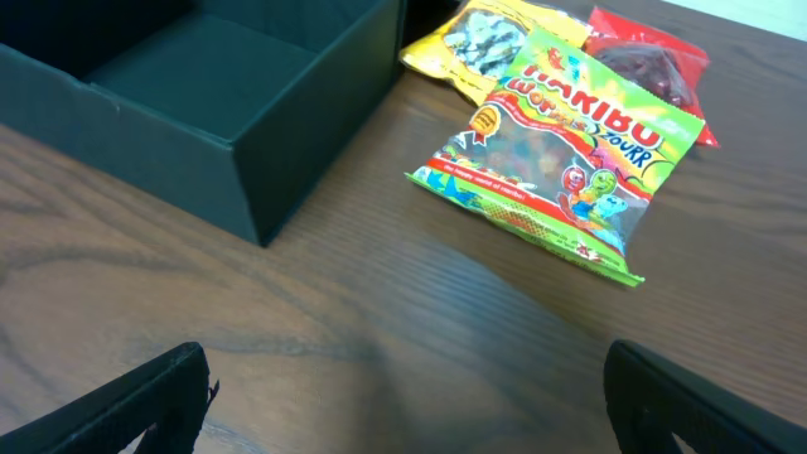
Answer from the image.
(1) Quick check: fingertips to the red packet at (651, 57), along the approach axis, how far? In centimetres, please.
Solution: About 29.1 centimetres.
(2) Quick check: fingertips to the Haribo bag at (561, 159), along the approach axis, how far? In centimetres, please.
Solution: About 18.3 centimetres.
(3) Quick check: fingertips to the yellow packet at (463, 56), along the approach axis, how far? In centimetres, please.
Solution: About 28.0 centimetres.
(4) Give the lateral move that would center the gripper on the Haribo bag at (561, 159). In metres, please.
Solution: 0.102 metres to the right.
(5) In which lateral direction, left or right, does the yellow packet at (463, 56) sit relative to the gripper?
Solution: Right.
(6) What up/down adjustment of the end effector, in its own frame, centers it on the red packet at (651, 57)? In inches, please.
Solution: 2.3 inches up.
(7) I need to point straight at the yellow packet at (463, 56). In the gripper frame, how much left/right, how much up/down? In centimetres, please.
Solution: 4.9 centimetres to the right, 5.9 centimetres up.
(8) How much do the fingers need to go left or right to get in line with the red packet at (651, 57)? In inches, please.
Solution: 8.1 inches to the right.
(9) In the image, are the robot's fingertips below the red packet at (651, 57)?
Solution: Yes.
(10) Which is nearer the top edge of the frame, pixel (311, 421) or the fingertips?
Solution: The fingertips.
